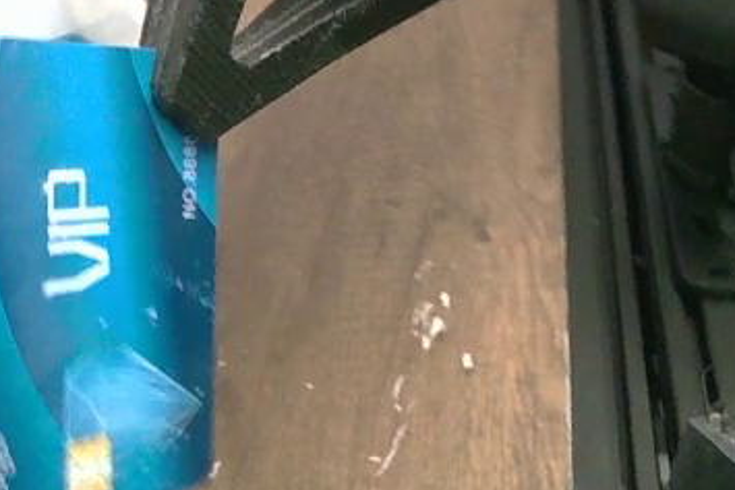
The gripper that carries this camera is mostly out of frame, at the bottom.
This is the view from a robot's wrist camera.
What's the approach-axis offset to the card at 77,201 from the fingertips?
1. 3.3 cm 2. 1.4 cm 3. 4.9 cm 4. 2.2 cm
3.
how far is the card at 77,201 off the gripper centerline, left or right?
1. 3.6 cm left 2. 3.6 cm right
1.
